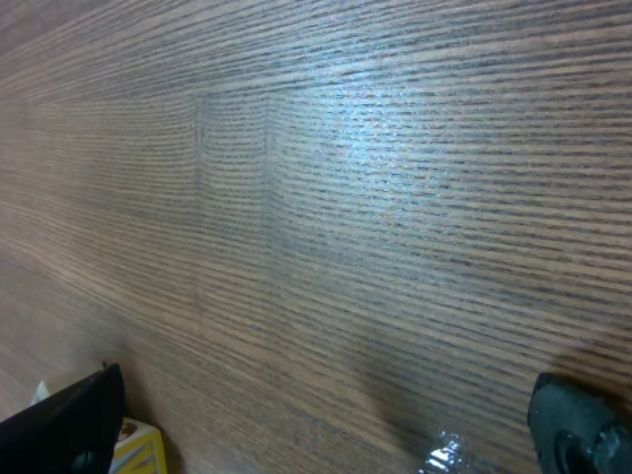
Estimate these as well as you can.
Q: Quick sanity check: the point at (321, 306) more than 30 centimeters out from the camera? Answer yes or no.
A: No.
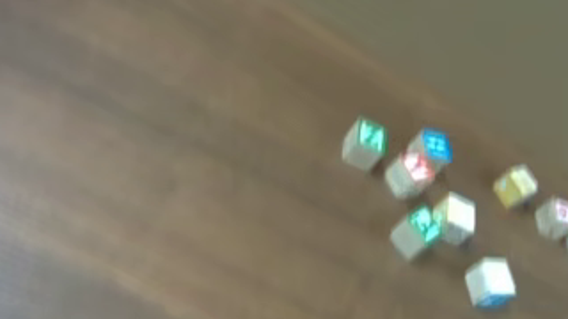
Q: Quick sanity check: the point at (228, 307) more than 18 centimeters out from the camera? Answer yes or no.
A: Yes.
